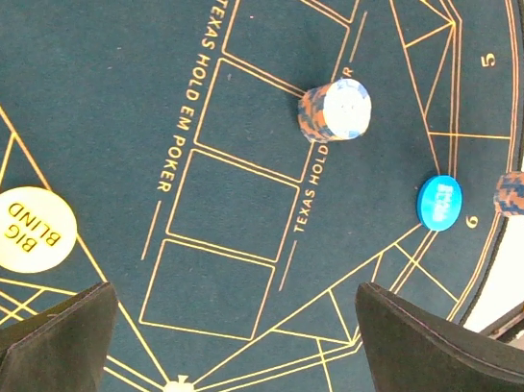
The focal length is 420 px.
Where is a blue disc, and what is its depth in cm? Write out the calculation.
Position in the image: (438, 197)
Edge pixels: (439, 176), (439, 231)
Span in the image = 231 − 176 = 55 px
Physical span ≈ 4.9 cm
Distance = focal length × physical span / span in the image = 420 × 4.9 / 55 = 37.4 cm
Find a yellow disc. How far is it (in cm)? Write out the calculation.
Position in the image: (28, 228)
Edge pixels: (27, 186), (27, 272)
Span in the image = 272 − 186 = 86 px
Physical span ≈ 5.0 cm
Distance = focal length × physical span / span in the image = 420 × 5.0 / 86 = 24.4 cm
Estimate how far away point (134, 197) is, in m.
0.265
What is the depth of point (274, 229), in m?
0.311
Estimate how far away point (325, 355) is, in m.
0.350
